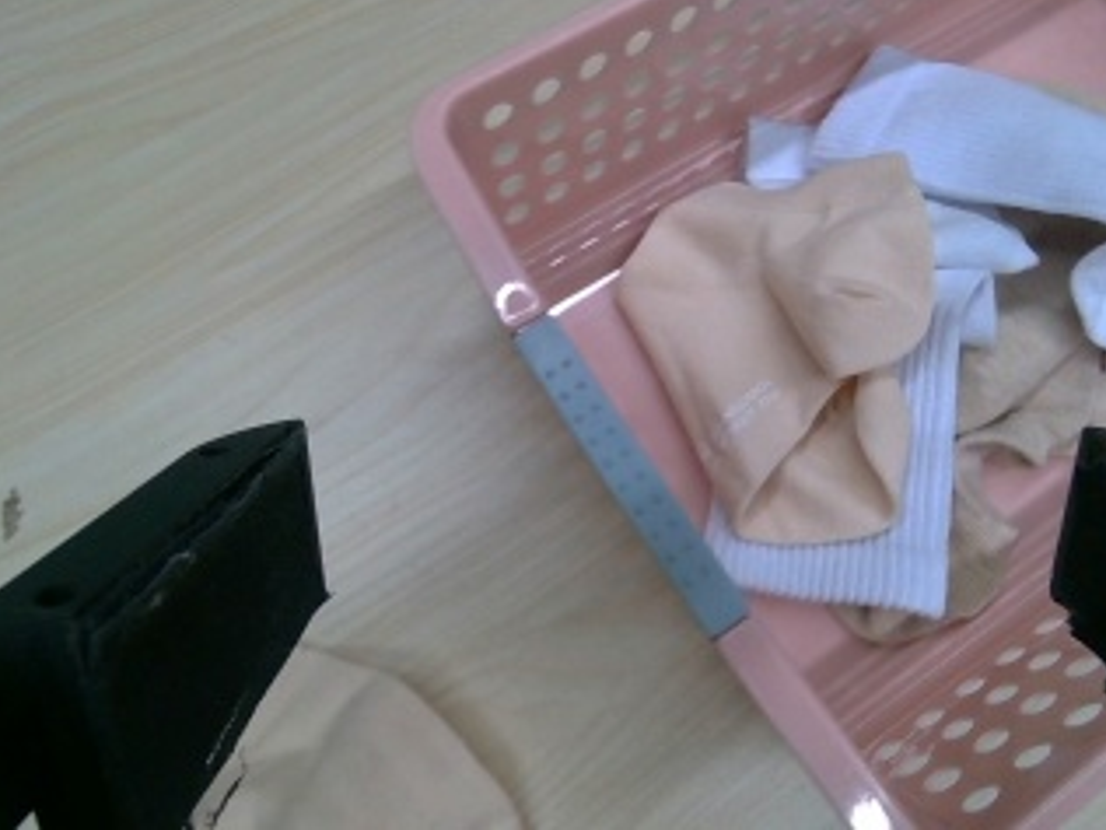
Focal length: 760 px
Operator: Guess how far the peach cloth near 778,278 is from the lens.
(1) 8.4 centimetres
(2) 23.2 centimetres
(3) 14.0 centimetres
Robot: (2)
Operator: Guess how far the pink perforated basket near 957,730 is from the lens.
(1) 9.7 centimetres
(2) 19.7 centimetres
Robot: (2)
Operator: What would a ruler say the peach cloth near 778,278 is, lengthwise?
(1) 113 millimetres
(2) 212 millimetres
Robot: (1)
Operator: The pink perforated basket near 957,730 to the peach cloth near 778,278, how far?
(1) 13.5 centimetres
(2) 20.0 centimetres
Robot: (1)
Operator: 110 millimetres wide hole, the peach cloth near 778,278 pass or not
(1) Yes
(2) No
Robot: (1)
